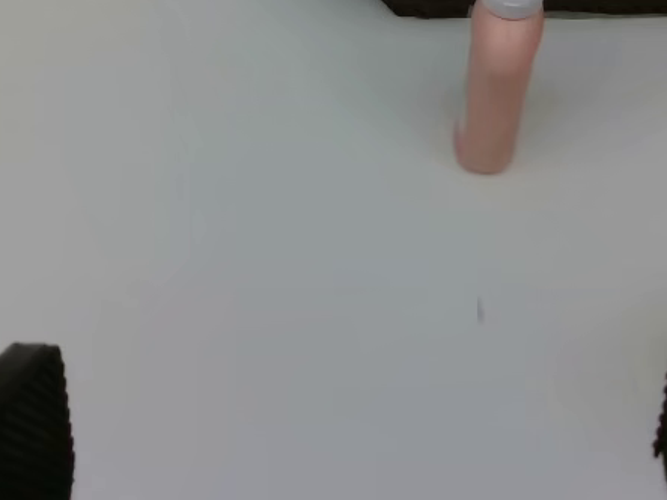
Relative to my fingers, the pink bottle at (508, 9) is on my right.
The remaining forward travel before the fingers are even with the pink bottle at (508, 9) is 28.1 centimetres.
